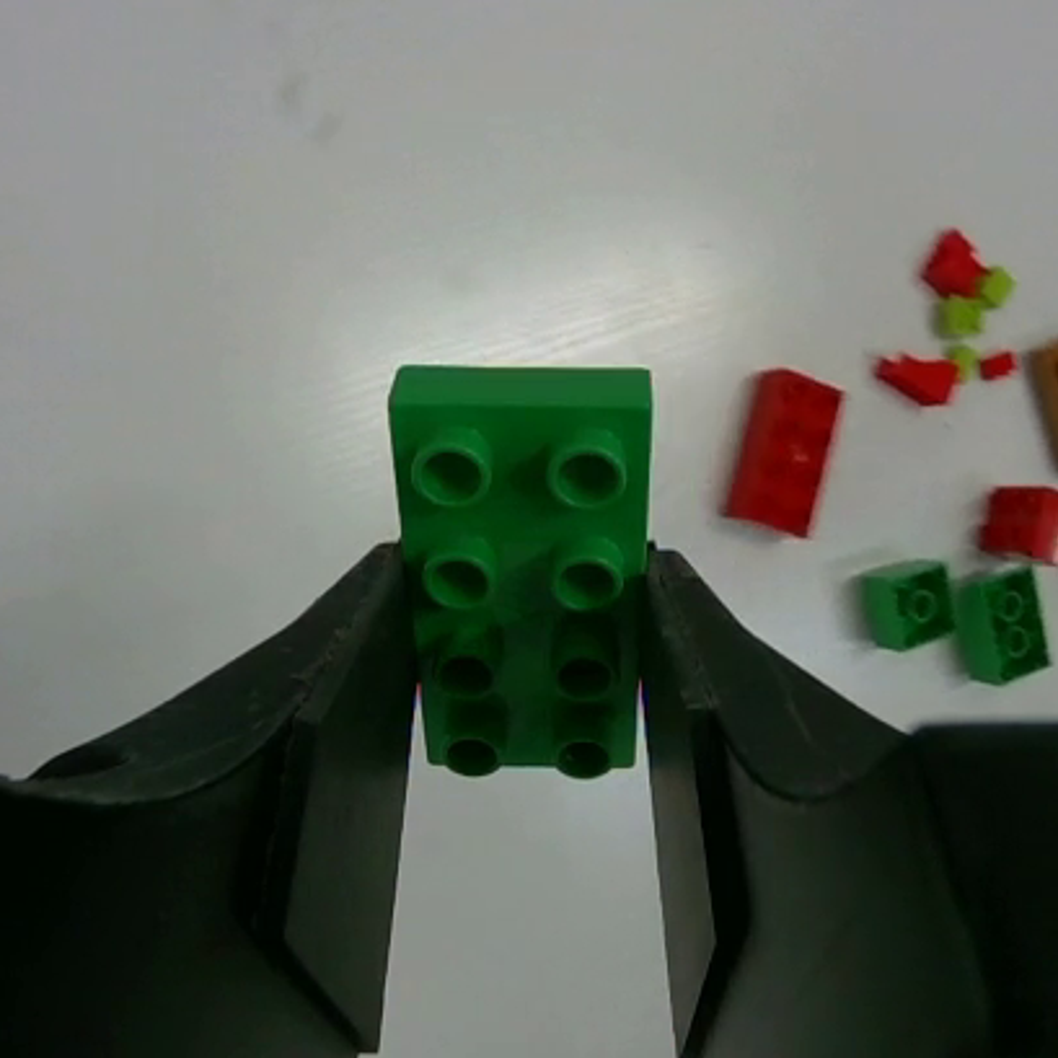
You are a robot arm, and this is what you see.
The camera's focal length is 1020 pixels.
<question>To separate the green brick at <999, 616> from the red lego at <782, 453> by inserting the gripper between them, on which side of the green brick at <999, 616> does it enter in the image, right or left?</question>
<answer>left</answer>
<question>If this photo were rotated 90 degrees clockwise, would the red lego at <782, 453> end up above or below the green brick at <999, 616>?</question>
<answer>above</answer>
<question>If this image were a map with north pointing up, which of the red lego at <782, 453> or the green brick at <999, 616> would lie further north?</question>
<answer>the red lego</answer>
